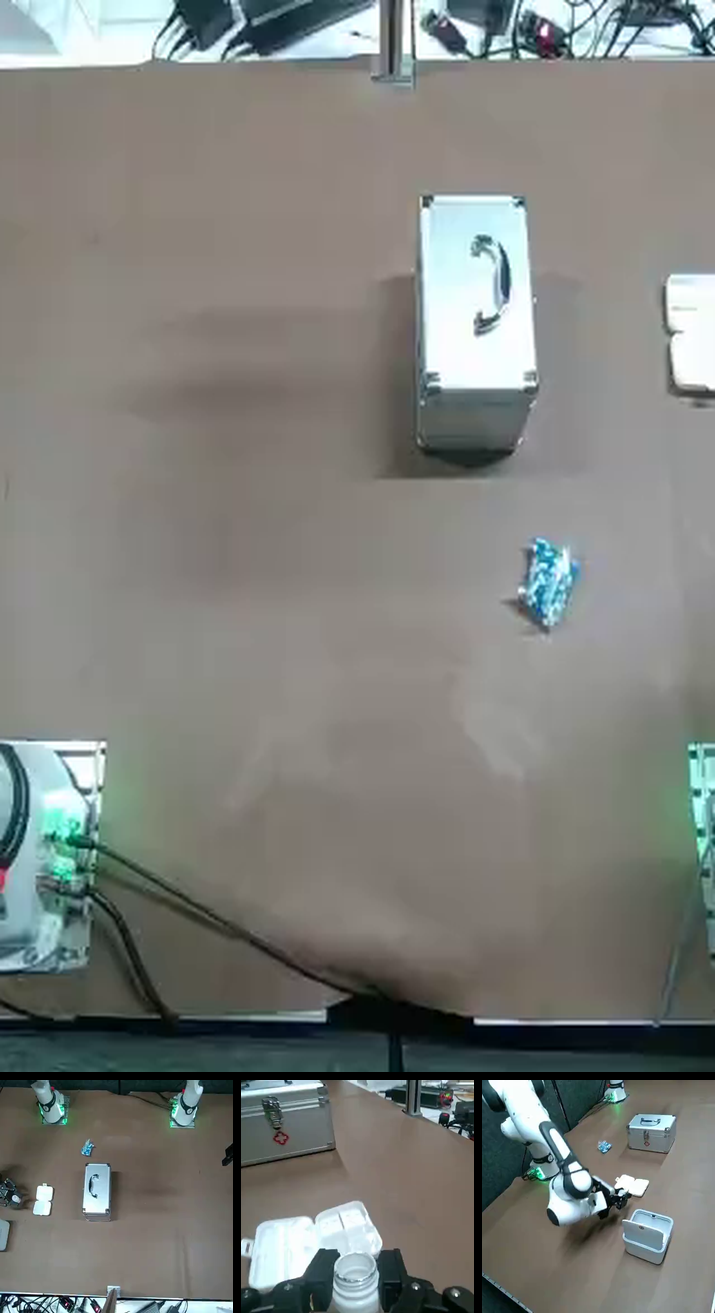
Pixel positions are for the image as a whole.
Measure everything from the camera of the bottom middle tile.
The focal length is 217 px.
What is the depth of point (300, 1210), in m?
0.36
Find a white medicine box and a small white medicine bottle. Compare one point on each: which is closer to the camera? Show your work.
White medicine box: at (312, 1237), depth ≈ 29.1 cm
Small white medicine bottle: at (355, 1287), depth ≈ 11.4 cm
Depths: 11.4 < 29.1
Closer: small white medicine bottle
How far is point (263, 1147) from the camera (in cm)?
48.9
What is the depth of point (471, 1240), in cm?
29.3
